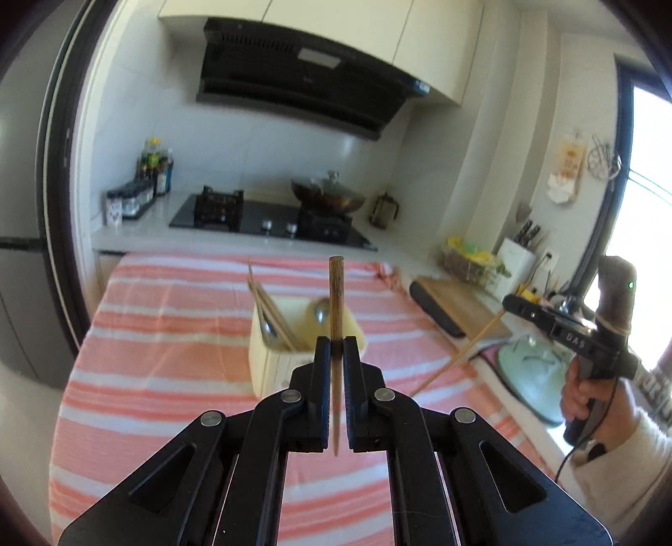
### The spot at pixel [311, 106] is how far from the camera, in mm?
about 949 millimetres

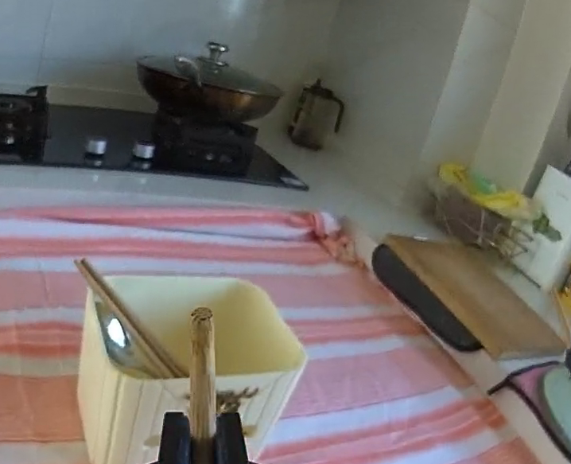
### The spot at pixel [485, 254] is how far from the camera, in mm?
about 1005 millimetres

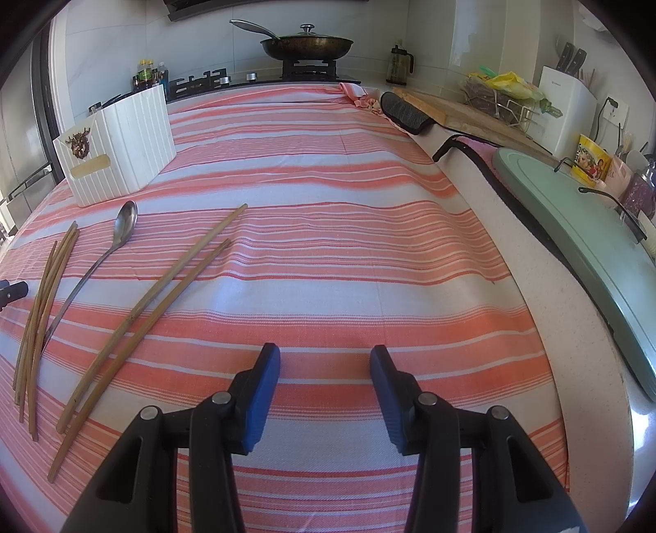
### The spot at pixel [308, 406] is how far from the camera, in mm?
about 105 millimetres

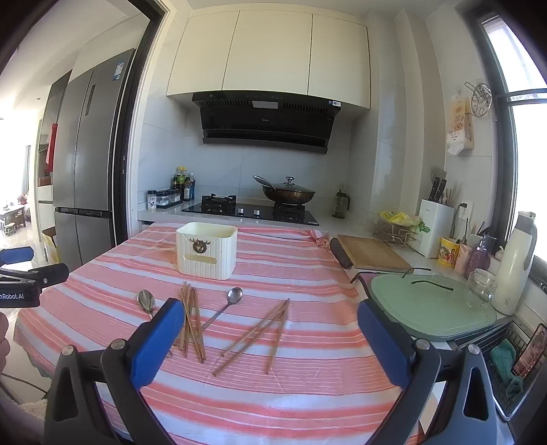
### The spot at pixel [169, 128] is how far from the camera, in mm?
about 1143 millimetres

